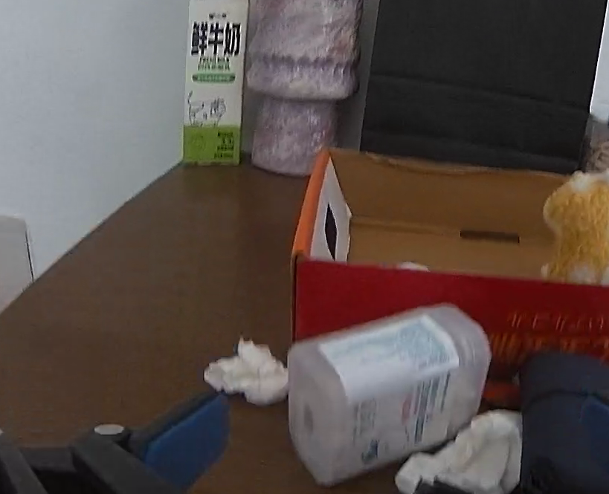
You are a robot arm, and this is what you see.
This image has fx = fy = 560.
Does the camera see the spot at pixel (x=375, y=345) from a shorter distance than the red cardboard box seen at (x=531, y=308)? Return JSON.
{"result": true}
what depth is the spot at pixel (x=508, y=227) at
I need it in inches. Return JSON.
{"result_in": 19.8}
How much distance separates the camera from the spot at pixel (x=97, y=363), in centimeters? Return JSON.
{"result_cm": 31.2}
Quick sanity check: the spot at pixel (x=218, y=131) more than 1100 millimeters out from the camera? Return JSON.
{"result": false}
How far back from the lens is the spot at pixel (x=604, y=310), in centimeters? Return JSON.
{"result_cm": 28.0}
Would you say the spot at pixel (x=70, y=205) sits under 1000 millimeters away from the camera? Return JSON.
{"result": true}
